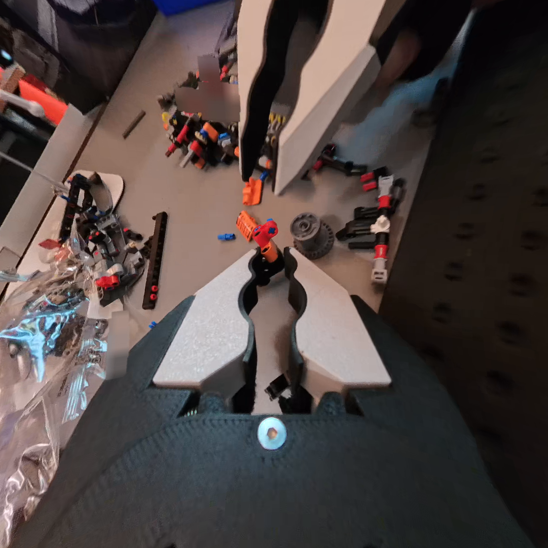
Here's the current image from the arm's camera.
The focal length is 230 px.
1. Next: the blue pin near (x=227, y=236) or the black perforated mat near (x=474, y=266), which is closer to the camera?
The black perforated mat.
2. Next: pixel (x=137, y=94) or the grey hub near (x=311, y=234), which is closer to the camera?
The grey hub near (x=311, y=234).
3. Next: the long black beam near (x=155, y=261) or the black-red-white assembly near (x=376, y=219), which is closer to the camera?
The black-red-white assembly.
